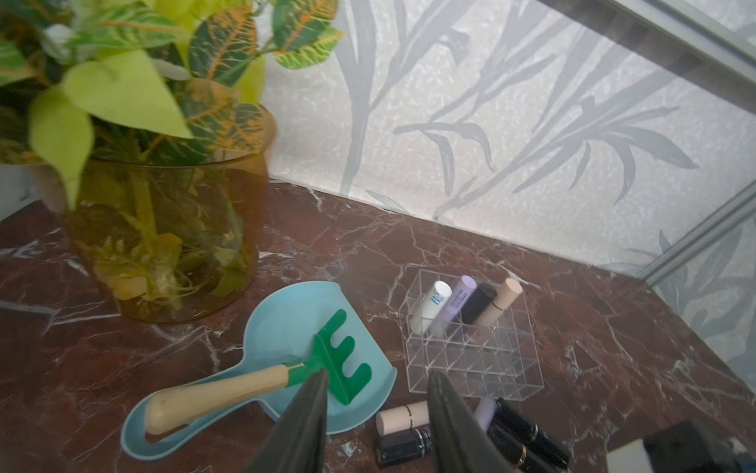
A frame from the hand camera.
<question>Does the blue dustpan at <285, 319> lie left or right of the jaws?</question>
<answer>Left.</answer>
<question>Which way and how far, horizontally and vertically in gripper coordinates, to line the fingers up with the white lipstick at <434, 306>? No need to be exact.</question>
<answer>6 cm right / 10 cm down.</answer>
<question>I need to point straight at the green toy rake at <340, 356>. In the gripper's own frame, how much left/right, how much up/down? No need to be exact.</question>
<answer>3 cm left / 13 cm down.</answer>
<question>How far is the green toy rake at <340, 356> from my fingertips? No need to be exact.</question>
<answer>About 18 cm.</answer>
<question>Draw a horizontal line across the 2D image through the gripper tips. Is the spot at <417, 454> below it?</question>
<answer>Yes.</answer>
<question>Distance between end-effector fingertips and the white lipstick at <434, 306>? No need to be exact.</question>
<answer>About 19 cm.</answer>
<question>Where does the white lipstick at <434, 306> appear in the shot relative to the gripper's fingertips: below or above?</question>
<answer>Above.</answer>
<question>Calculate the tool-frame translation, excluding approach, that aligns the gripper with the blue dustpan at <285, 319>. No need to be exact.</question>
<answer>10 cm left / 12 cm down.</answer>
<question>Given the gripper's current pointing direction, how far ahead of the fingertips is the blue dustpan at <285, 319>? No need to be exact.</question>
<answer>About 15 cm.</answer>
